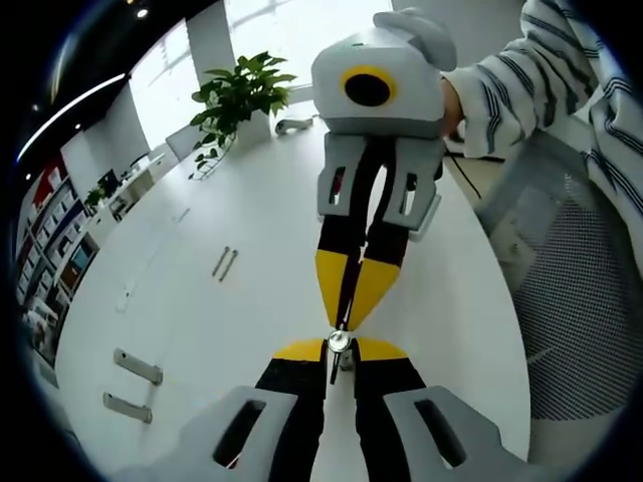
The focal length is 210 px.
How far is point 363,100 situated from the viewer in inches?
3.59

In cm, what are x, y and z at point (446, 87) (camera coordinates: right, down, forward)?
(9.7, -14.0, 13.1)

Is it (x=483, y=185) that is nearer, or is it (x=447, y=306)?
(x=447, y=306)

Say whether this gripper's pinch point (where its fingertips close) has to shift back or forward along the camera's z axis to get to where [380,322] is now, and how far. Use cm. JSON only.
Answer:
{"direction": "forward", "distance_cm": 6.4}

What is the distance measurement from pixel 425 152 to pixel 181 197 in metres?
0.64

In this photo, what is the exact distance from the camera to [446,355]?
5.70 inches

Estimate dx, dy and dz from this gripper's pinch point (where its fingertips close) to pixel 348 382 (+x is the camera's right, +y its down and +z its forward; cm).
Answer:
(0.6, 5.2, 3.1)

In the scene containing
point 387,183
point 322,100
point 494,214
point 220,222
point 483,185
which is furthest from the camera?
point 483,185

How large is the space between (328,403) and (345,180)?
0.548 ft

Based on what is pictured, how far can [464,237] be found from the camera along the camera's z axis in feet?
0.76

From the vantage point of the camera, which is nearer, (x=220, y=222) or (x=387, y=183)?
(x=387, y=183)

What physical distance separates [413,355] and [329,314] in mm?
89

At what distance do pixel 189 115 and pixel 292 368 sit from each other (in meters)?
3.48

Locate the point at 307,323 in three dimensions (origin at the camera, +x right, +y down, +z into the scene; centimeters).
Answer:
(-2.7, 7.4, 19.0)

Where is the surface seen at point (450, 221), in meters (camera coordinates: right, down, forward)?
(0.153, -0.032, 0.255)

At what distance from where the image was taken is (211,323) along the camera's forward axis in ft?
0.65

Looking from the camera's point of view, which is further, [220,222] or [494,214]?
[220,222]

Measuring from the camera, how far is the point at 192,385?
145 millimetres

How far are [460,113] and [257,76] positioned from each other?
2.357 feet

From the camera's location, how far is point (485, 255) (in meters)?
0.21

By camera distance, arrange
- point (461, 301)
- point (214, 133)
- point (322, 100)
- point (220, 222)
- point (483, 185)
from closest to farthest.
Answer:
point (322, 100)
point (461, 301)
point (220, 222)
point (214, 133)
point (483, 185)

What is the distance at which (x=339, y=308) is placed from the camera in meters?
0.12

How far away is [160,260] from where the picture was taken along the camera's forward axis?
0.30 m

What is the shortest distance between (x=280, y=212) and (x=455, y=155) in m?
2.45

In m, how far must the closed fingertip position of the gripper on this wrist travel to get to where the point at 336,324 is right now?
0.01

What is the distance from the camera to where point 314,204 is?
324 mm

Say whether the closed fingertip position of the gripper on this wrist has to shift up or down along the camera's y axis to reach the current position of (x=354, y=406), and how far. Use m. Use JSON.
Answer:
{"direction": "down", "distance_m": 0.067}
